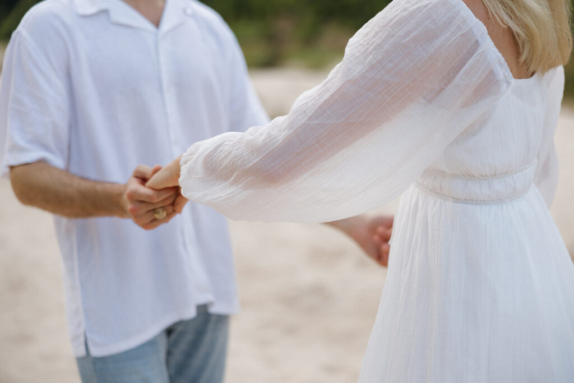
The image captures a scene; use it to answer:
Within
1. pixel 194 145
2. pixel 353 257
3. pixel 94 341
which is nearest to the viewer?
pixel 194 145

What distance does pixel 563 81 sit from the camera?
1291 millimetres

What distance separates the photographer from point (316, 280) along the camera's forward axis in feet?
12.8

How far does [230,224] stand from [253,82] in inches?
174

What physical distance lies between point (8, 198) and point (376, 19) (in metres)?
5.03

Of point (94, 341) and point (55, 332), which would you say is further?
point (55, 332)

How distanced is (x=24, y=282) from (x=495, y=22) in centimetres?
367

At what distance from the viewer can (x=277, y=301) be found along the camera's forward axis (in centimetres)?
370

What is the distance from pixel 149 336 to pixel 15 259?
3029mm

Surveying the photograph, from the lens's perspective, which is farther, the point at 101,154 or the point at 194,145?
the point at 101,154

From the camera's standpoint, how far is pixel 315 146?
104 cm

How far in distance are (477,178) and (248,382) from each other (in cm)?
220

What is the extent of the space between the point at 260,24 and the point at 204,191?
1212cm

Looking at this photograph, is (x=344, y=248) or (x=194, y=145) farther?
(x=344, y=248)

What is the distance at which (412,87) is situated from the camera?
0.97 meters

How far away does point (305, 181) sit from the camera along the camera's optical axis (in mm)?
1088

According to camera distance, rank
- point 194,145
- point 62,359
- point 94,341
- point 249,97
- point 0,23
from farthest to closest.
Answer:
point 0,23 > point 62,359 > point 249,97 > point 94,341 > point 194,145

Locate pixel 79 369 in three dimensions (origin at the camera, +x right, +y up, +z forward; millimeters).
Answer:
(-557, -478, 1622)

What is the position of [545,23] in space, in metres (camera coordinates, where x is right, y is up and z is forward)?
(0.46, 0.30, 1.07)

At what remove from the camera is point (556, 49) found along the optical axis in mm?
1132

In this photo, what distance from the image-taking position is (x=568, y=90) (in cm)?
905

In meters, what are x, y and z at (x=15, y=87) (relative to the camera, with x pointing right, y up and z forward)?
(-0.66, 0.25, 1.47)

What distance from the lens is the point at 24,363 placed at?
3129 millimetres
